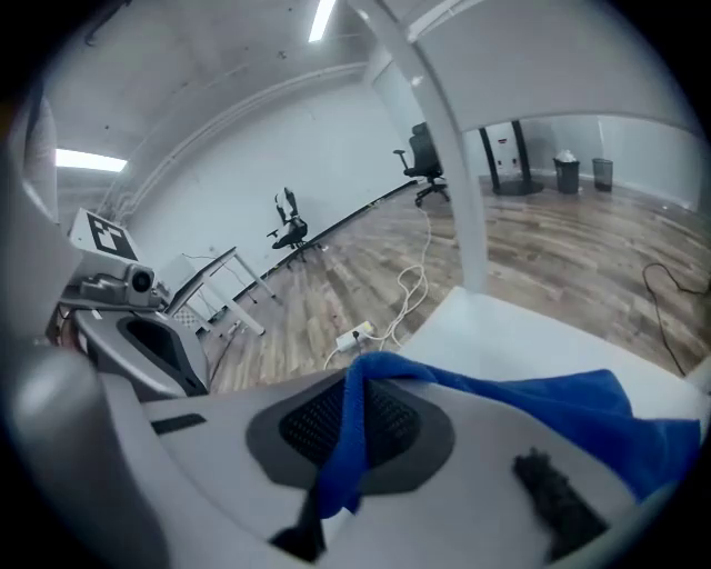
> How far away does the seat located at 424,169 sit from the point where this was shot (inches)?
Depth: 66.6 inches.
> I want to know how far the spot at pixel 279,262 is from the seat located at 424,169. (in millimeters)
They're about 2961 millimeters apart.
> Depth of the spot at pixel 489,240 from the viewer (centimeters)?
It's roughly 88.5 centimeters from the lens.
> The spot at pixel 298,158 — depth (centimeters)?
I'd say 254.5 centimeters.
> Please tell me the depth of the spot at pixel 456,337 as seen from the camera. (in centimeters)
Around 17.3 centimeters.
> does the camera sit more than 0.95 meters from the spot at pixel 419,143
yes
